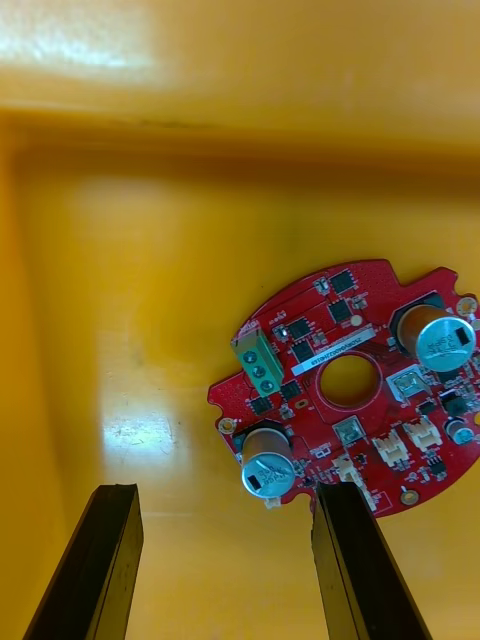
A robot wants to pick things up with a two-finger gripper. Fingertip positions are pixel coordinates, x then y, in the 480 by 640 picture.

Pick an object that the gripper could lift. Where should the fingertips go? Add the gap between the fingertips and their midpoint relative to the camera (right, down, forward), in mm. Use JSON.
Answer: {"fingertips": [[210, 451], [325, 447]], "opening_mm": 38, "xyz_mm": [12, 46, 130]}

